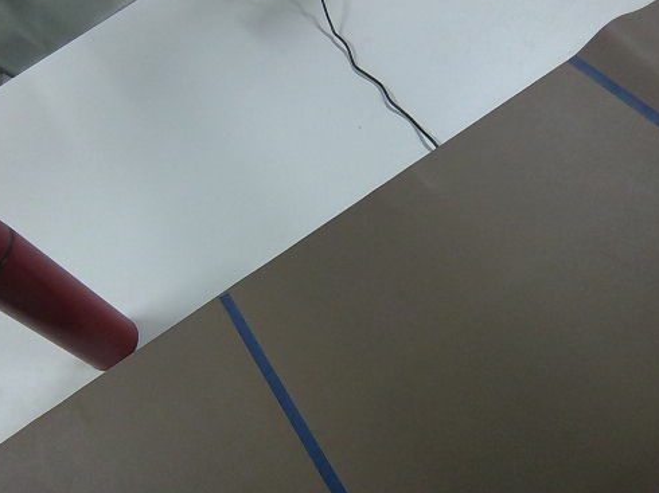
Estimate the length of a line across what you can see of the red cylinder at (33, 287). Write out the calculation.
Actual size ≈ 6.6 cm
Opposite edges: (11, 317), (55, 260)
Apparent size = √((55 - 11)² + (317 - 260)²) = 72 px
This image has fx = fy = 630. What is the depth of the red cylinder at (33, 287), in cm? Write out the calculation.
Distance from the camera = focal length × actual size / apparent size = 630 × 6.6 / 72 = 57.8 cm
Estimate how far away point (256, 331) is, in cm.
53.9
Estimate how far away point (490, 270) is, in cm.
51.4
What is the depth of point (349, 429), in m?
0.479
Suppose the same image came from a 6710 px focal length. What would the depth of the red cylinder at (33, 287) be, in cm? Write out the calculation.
Distance from the camera = focal length × actual size / apparent size = 6710 × 6.6 / 72 = 615.1 cm
